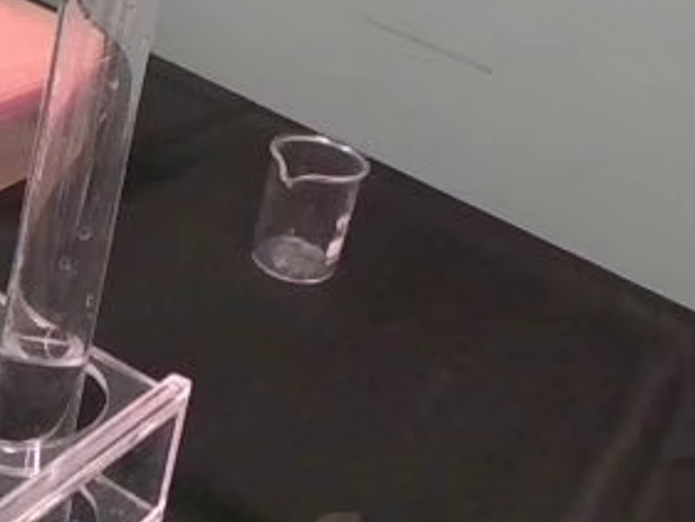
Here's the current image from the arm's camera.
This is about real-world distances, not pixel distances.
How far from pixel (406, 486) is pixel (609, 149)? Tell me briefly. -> approx 48.0 cm
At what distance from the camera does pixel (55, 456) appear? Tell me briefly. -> Around 20.5 cm.
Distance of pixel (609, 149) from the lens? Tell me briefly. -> Depth: 73.9 cm.
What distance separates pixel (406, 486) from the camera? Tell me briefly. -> It's roughly 32.6 cm from the lens.
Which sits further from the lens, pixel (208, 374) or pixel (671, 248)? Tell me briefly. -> Farther: pixel (671, 248)
